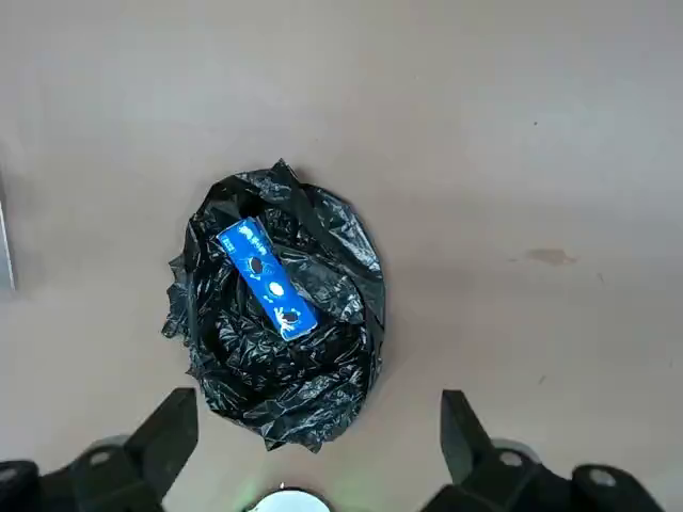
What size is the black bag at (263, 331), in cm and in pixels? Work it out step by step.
True size: about 36.0 cm
Edges: (212, 409), (348, 205)
Size in the image = sqrt((348 - 212)^2 + (409 - 205)^2) = 245 px
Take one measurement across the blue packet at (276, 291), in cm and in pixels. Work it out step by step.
True size: about 17.7 cm
Edges: (234, 224), (303, 334)
Size in the image = sqrt((303 - 234)^2 + (334 - 224)^2) = 130 px
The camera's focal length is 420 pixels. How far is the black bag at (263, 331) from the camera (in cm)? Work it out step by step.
Distance from the camera = focal length * true size / size in the image = 420 * 36.0 / 245 = 61.7 cm
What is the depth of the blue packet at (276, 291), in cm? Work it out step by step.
Distance from the camera = focal length * true size / size in the image = 420 * 17.7 / 130 = 57.2 cm
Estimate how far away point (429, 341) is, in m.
0.648
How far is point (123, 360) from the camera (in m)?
0.661
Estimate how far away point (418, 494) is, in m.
0.724
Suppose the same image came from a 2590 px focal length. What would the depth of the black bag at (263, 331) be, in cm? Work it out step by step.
Distance from the camera = focal length * true size / size in the image = 2590 * 36.0 / 245 = 380.6 cm
